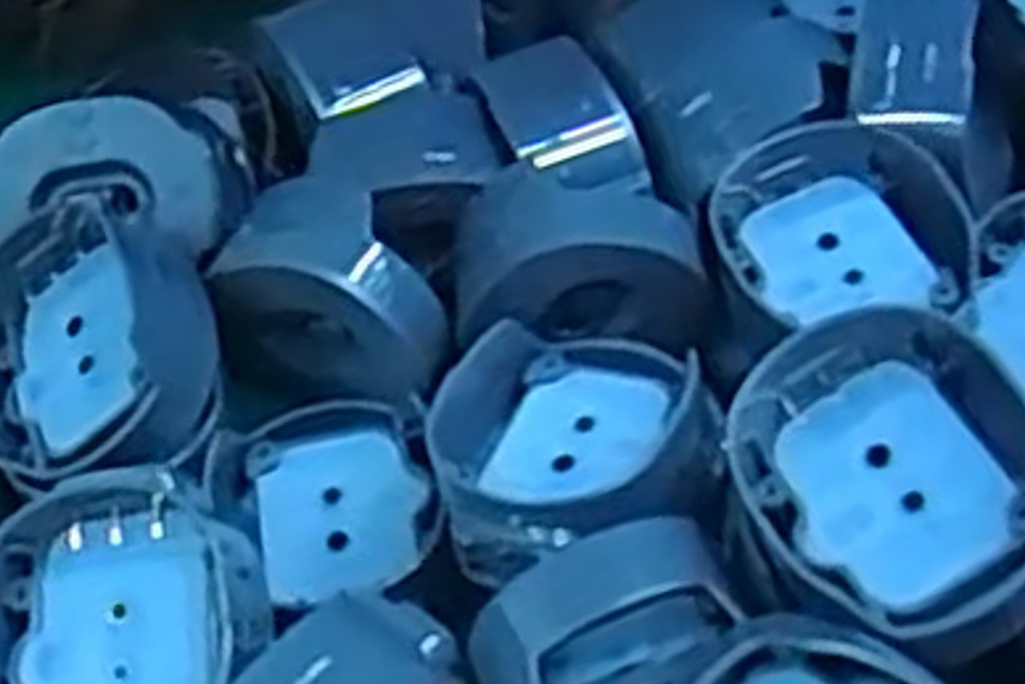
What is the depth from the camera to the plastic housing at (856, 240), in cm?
17.1
